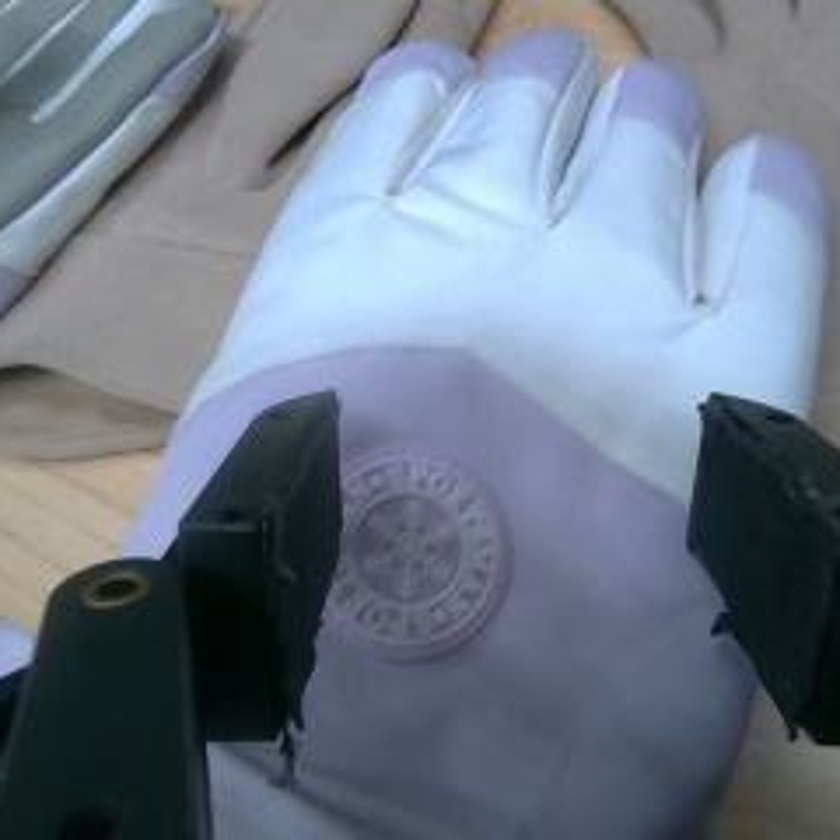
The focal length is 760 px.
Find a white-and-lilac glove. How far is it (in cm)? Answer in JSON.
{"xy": [509, 285], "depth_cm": 12.7}
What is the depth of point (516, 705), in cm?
10.3
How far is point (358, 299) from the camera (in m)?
0.13
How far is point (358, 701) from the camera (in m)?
0.10
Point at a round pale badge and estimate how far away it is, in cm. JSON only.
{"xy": [421, 565], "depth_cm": 10.2}
